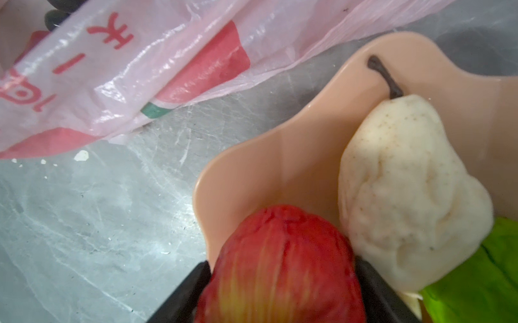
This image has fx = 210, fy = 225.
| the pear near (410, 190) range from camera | 80mm. |
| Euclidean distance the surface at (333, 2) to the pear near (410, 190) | 82mm. |
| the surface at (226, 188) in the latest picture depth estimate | 108mm. |
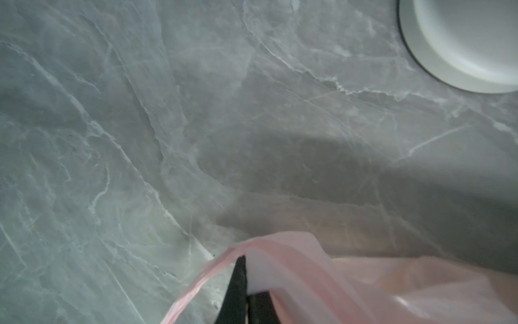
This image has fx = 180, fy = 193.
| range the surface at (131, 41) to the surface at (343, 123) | 191mm. |
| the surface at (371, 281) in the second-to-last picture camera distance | 71mm. |
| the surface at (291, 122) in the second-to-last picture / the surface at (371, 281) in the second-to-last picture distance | 70mm. |
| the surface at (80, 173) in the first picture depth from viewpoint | 196mm. |
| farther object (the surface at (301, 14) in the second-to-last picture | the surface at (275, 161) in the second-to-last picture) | The surface at (275, 161) in the second-to-last picture. |
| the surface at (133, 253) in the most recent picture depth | 152mm. |
